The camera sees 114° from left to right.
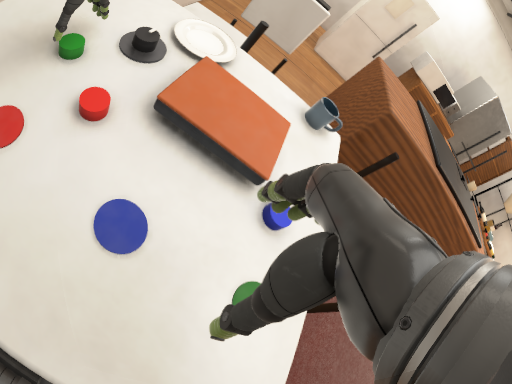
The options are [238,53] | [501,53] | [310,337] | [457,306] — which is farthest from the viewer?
[501,53]

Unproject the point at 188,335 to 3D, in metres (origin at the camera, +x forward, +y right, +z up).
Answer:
(0.316, -0.096, -0.203)

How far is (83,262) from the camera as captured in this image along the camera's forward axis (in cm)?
27.4

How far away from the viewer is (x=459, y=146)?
10.122 ft

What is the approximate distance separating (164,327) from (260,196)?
0.784ft

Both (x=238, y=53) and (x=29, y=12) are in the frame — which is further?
(x=238, y=53)

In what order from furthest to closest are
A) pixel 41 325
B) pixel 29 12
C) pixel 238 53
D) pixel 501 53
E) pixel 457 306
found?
pixel 501 53, pixel 238 53, pixel 29 12, pixel 41 325, pixel 457 306

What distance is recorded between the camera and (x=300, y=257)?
3.87 inches

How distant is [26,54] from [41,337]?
0.476 meters

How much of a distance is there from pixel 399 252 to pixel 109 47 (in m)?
0.578

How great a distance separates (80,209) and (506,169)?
5861 mm

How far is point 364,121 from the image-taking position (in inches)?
50.85

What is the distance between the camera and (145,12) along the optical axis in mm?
502

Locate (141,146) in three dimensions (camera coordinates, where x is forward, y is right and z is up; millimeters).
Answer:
(385, -186, 74)

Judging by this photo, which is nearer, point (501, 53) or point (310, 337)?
point (310, 337)

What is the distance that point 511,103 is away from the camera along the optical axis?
10.316 feet

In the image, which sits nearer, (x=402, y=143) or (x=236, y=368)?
(x=236, y=368)

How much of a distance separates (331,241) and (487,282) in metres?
0.061

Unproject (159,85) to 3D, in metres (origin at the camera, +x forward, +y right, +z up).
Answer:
(0.449, -0.189, 0.209)

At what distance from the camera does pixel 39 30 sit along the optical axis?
0.317 meters

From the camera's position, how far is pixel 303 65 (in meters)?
2.602

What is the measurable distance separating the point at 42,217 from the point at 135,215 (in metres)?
0.138

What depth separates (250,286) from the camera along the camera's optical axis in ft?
1.316
